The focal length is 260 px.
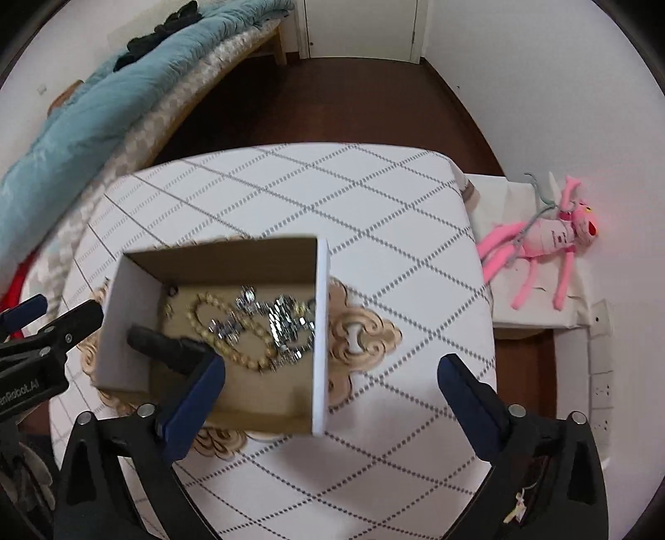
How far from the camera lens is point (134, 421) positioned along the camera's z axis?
5.5cm

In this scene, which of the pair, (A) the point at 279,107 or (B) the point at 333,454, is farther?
(A) the point at 279,107

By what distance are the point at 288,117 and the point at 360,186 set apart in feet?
3.490

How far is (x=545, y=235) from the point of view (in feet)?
1.434

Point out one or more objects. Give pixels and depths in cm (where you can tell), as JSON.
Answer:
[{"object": "pink plush toy", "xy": [548, 241], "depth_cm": 43.5}, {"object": "silver chain", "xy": [282, 320]}, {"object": "ornate gold-framed floral tray", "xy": [365, 332], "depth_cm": 20.5}, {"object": "table", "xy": [373, 207], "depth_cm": 25.2}, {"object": "open white cardboard box", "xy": [320, 332], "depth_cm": 13.6}, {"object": "beige bead bracelet", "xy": [208, 315]}]

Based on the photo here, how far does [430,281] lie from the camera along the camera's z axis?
0.220 meters

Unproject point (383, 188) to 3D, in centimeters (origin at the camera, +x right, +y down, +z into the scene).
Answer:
(5.8, -10.2, 26.3)

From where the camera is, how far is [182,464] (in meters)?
0.159

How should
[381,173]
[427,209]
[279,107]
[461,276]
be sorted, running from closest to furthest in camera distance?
[461,276] → [427,209] → [381,173] → [279,107]

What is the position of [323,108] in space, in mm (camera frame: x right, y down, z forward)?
(-37, -867, 1064)

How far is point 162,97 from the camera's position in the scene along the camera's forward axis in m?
0.416

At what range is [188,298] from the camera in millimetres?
218

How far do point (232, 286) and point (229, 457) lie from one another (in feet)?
0.503

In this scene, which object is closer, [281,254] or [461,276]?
[281,254]

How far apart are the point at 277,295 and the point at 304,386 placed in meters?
0.079

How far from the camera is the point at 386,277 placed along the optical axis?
223 mm

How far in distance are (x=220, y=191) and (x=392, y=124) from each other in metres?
1.045

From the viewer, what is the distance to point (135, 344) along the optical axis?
0.492 ft
